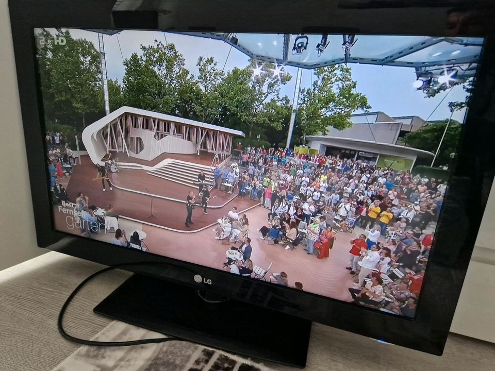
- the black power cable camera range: 722 millimetres
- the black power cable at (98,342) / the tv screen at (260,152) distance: 414 millimetres
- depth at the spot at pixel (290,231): 690 millimetres
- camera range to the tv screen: 680 millimetres
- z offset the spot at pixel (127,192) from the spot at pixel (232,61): 108 millimetres
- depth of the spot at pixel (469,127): 589 millimetres
